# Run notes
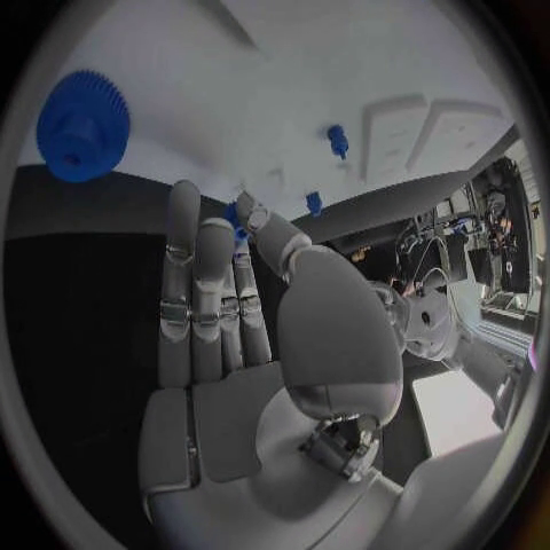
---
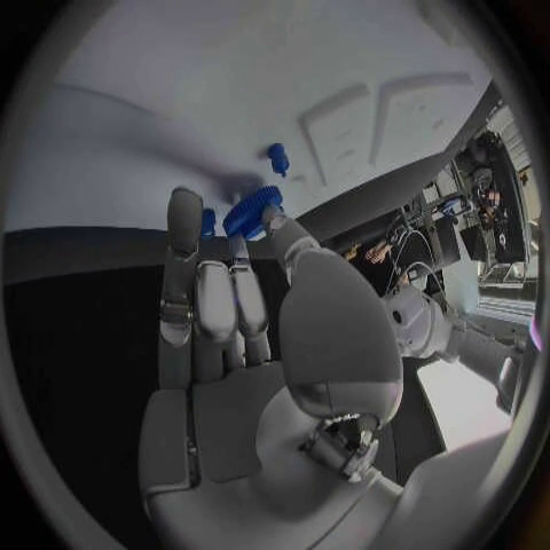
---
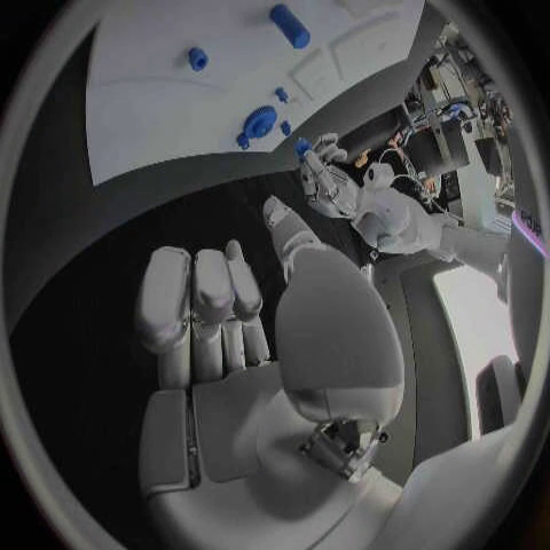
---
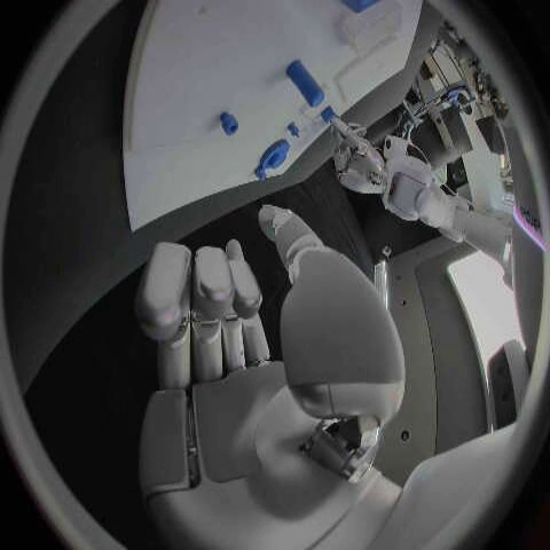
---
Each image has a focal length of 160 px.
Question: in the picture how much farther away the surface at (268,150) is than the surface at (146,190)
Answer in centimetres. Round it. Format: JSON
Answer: {"result_cm": 11}

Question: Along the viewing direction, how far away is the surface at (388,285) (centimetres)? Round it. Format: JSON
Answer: {"result_cm": 197}

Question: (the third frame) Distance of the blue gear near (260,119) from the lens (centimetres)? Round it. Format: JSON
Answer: {"result_cm": 20}

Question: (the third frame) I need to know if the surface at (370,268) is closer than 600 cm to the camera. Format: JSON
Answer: {"result": true}

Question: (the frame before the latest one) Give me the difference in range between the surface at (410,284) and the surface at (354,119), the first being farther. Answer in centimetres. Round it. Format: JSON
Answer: {"result_cm": 120}

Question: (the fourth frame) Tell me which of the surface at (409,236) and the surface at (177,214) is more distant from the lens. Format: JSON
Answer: {"result": "surface at (409,236)"}

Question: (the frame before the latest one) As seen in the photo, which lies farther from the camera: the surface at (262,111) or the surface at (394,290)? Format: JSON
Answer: {"result": "surface at (394,290)"}

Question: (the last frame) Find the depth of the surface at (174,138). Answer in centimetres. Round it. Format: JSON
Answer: {"result_cm": 9}

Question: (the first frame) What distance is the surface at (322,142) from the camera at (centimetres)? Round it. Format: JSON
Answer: {"result_cm": 11}

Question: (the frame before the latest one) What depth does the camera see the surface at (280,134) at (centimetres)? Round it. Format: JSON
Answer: {"result_cm": 30}

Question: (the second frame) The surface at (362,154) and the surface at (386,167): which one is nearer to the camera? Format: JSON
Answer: {"result": "surface at (362,154)"}

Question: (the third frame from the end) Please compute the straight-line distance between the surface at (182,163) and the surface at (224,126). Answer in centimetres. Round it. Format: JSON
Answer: {"result_cm": 3}

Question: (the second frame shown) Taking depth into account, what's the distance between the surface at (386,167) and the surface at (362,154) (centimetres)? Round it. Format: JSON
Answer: {"result_cm": 8}

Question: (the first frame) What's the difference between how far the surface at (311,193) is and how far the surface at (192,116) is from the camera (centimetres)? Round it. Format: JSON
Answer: {"result_cm": 13}

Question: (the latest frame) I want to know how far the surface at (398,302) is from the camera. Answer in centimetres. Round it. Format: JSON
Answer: {"result_cm": 164}

